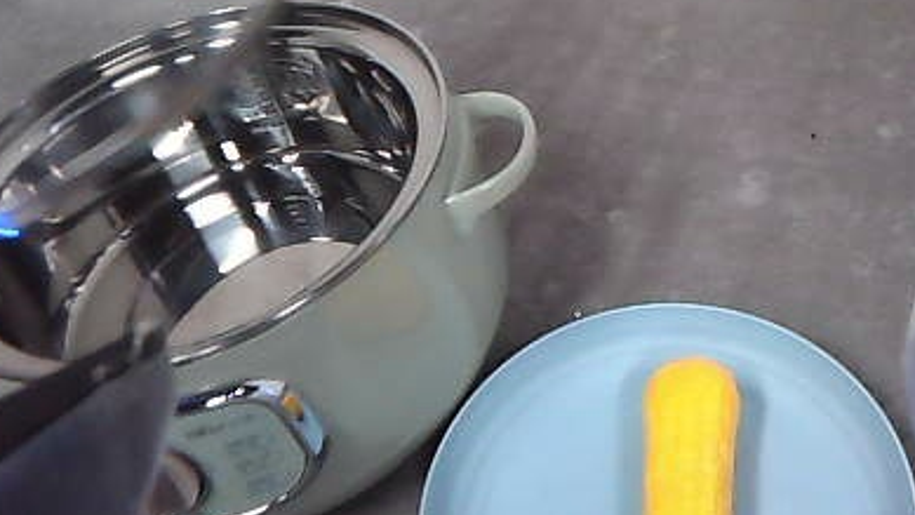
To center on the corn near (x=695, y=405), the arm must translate right.
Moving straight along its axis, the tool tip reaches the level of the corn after 256 mm.
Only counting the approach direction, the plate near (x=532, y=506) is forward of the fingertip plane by 253 mm.
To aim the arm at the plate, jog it 6 mm left and 235 mm down.
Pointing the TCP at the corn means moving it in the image down.
